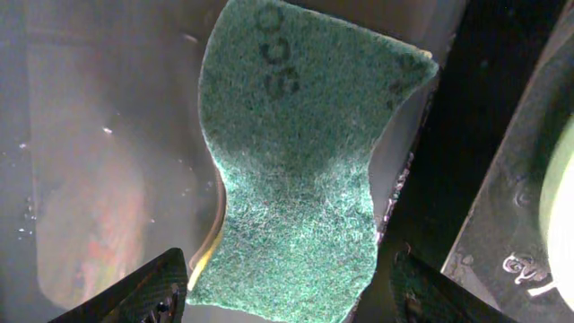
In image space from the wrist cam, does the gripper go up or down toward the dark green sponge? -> up
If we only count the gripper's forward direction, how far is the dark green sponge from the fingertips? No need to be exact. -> about 32mm
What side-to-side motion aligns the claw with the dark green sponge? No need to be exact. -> right 8mm
